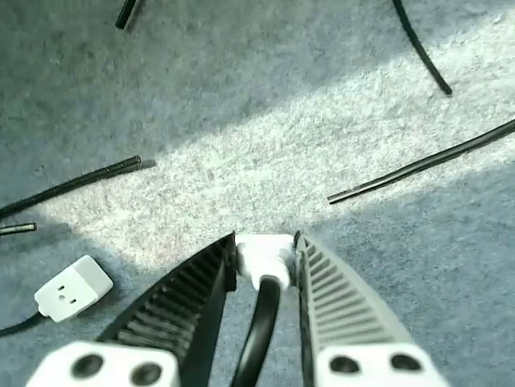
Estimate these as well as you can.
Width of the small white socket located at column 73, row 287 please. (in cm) 2.9 centimetres.
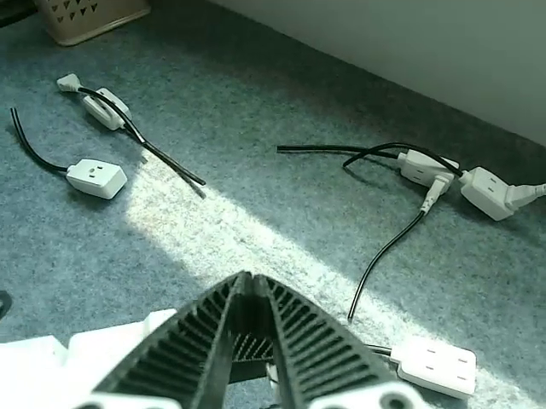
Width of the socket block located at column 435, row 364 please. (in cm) 3.4 centimetres.
